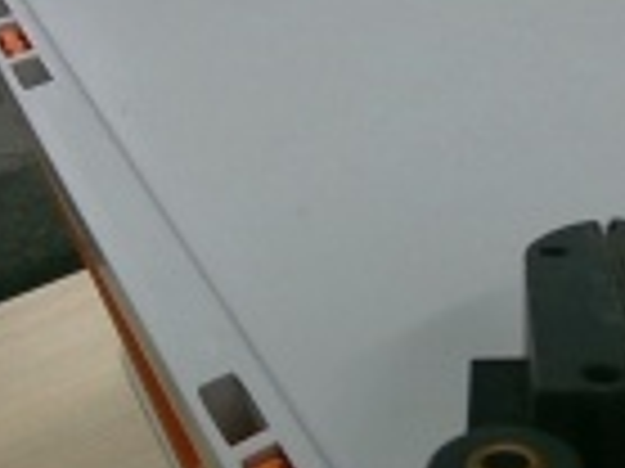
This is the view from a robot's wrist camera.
How far away does the spot at pixel column 33, row 227 sit from the point where this was shot, in mm? A rough figure will do. Spell it out. One thousand five hundred two millimetres.
How far away does the spot at pixel column 92, row 24 sit from the point where this was shot, in mm? A rough figure will do. Spell it out. One hundred eighty-four millimetres.
How far away does the spot at pixel column 460, row 155 sit from the point where this was shot, in mm? A rough figure will do. Spell it out. One hundred thirty-two millimetres.
How far away does the spot at pixel column 438, row 168 sit from the point where this was shot, in mm? A rough figure will do. Spell it out. One hundred twenty-nine millimetres.
How far away does the spot at pixel column 469, row 96 sit from the point where this was shot, in mm? A rough figure will do. Spell it out. One hundred forty-eight millimetres.
